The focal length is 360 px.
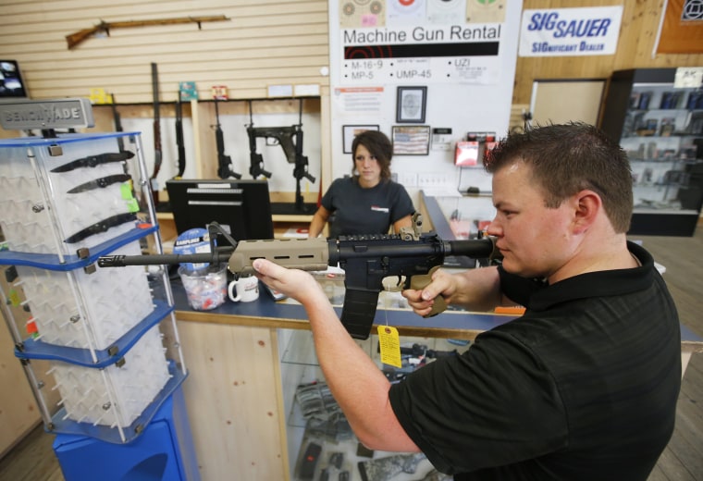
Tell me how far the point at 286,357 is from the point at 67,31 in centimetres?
398

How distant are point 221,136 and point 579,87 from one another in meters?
4.62

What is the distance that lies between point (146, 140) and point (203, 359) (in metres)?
3.27

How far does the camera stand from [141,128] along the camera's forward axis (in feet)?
12.5

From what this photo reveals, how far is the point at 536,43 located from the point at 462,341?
4546 millimetres

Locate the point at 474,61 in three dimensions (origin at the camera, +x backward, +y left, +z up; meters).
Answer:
(-3.00, -1.04, 1.50)

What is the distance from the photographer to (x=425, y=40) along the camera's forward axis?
9.78 ft

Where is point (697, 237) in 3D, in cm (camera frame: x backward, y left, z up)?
(-482, -467, 4)

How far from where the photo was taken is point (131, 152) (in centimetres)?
108

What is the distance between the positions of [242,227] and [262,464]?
3.47 ft

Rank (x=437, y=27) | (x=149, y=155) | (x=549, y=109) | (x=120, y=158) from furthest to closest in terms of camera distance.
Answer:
1. (x=549, y=109)
2. (x=149, y=155)
3. (x=437, y=27)
4. (x=120, y=158)

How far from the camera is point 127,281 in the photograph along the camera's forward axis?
1.12 meters

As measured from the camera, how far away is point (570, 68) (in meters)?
4.69

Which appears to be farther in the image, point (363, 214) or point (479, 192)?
point (479, 192)

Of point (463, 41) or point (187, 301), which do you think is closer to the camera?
point (187, 301)

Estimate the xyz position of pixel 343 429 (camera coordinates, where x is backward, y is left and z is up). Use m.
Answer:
(-1.83, 0.04, -0.97)

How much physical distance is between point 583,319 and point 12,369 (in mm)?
2619

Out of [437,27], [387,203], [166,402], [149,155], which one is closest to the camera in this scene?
[166,402]

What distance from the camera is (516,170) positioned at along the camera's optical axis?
0.70 m

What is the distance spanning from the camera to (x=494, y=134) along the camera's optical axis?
319cm

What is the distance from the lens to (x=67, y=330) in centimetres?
104

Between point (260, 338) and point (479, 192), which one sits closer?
point (260, 338)

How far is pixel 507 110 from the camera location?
3119 millimetres
